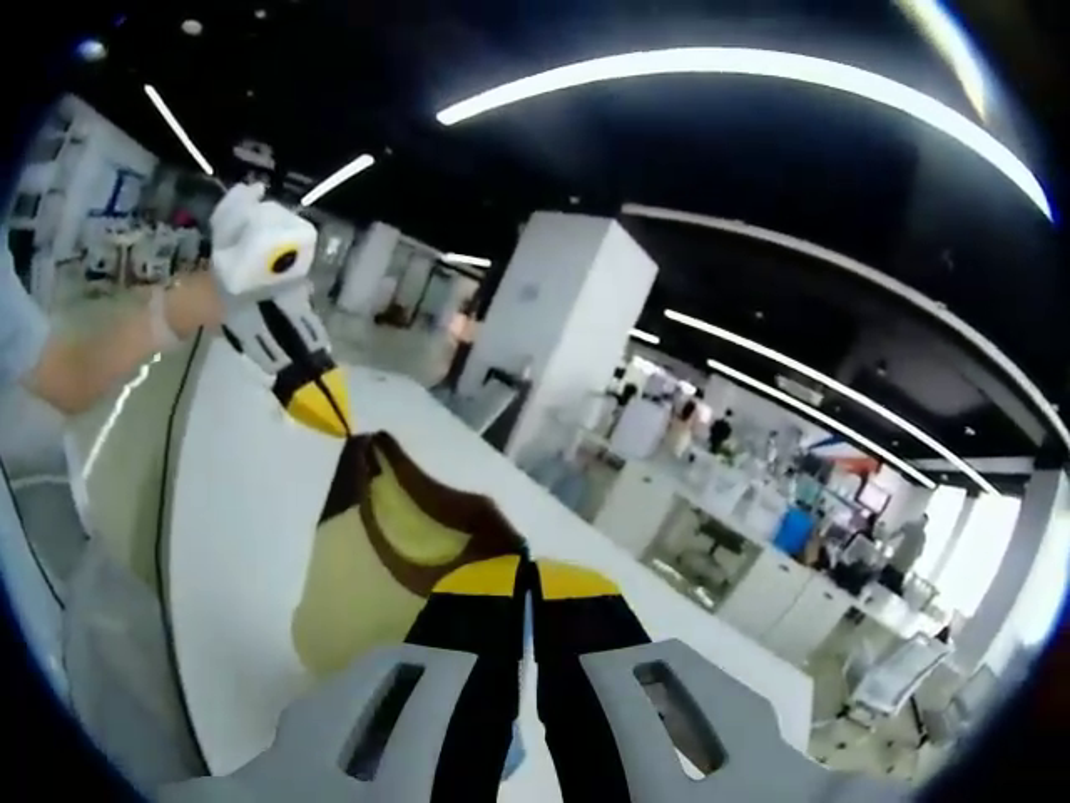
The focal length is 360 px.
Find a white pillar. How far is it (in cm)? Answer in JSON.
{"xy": [577, 280], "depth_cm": 298.5}
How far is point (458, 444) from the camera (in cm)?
141.6
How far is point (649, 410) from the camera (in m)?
2.532
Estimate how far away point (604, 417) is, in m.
2.907
